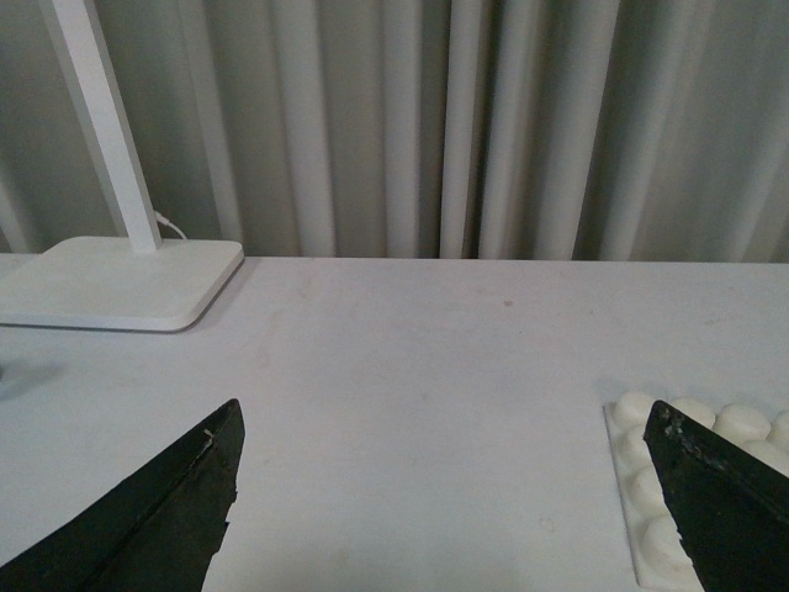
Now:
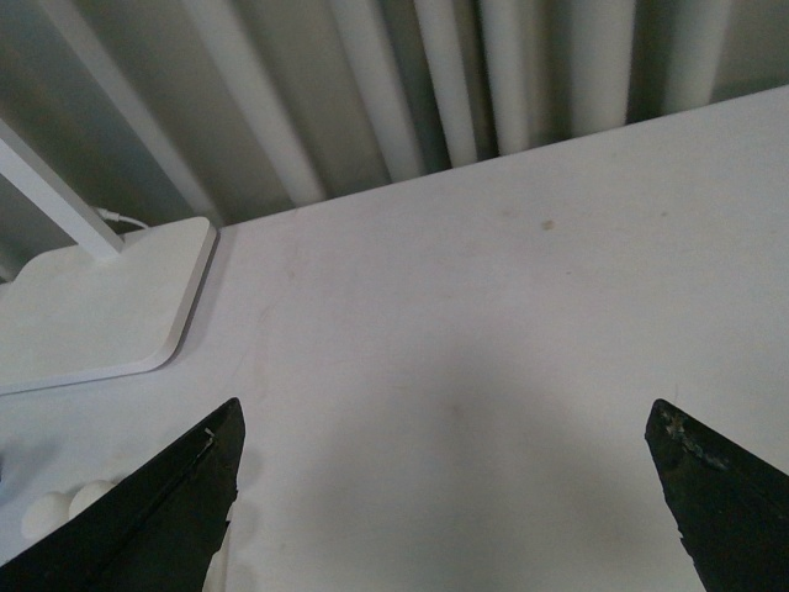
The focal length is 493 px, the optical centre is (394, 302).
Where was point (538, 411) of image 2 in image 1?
[487, 405]
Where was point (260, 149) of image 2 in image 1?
[297, 205]
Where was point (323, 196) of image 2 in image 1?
[335, 253]
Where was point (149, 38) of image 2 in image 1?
[249, 104]
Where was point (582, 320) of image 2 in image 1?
[526, 360]
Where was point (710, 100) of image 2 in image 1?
[630, 258]
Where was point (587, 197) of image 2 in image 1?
[539, 294]
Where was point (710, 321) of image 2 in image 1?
[615, 374]
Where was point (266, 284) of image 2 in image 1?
[278, 299]
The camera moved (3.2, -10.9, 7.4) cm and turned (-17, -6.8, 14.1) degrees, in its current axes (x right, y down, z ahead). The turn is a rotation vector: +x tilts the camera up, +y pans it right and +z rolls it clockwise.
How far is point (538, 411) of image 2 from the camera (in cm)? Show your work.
Match in image 1: (487, 405)
Lens distortion: small
Without the rotation = (487, 405) rotated by (17, 6.8, -14.1) degrees = (553, 226)
Parallax in y = 226 − 411 = -185 px
Pixels from centre = 226 − 302 = -76 px
Depth = (focal length × move down − pixels from centre × move ahead) / parallax = (493 × (-10.9) − (-76) × 7.4) / (-185) = (-5373.7 − (-562.4)) / (-185) = -4811.3 / (-185) = 26.0 cm
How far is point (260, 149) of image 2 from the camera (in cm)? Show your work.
Match in image 1: (297, 205)
Lens distortion: small
Without the rotation = (297, 205) rotated by (17, 6.8, -14.1) degrees = (308, 67)
Parallax in y = 67 − 149 = -82 px
Pixels from centre = 67 − 302 = -235 px
Depth = (focal length × move down − pixels from centre × move ahead) / parallax = (493 × (-10.9) − (-235) × 7.4) / (-82) = (-5373.7 − (-1739)) / (-82) = -3634.7 / (-82) = 44.3 cm
